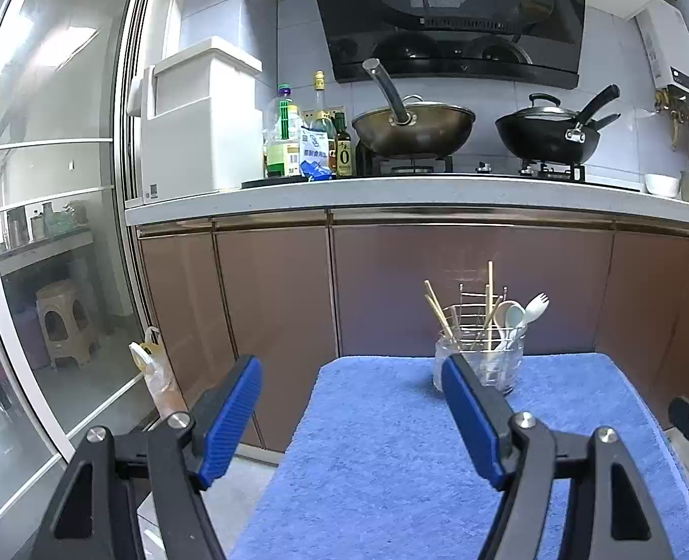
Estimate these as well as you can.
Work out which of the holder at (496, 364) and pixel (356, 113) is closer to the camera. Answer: The holder at (496, 364)
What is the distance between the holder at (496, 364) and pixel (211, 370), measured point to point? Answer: 684 mm
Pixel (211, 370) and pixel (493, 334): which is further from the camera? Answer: Pixel (211, 370)
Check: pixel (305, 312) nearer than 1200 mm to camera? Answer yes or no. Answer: Yes
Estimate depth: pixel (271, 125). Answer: 729 mm
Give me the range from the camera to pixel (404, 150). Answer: 724 mm
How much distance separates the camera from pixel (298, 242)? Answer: 585 mm
